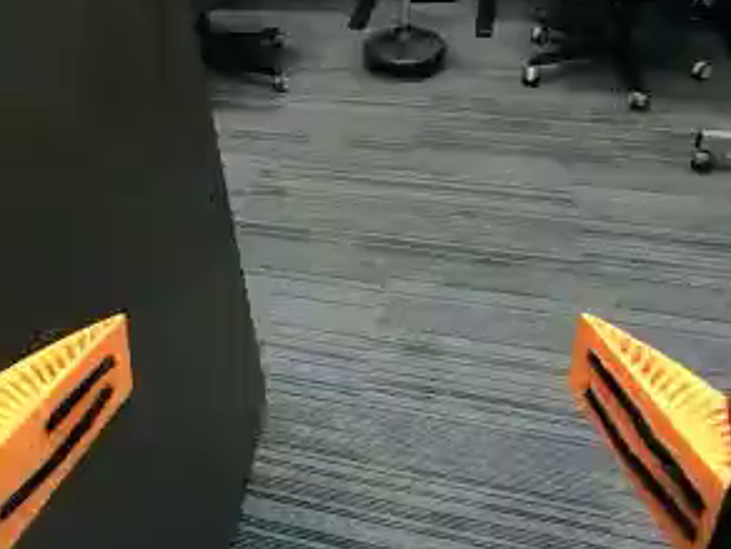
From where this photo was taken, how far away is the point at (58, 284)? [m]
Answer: 0.438 metres.
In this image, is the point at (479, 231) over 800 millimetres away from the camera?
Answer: Yep.
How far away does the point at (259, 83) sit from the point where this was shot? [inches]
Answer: 85.5 inches.
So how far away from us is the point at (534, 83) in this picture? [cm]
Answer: 211.6 centimetres.
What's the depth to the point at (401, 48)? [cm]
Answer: 218.6 centimetres.
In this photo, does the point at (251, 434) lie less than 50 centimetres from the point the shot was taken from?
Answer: Nope.
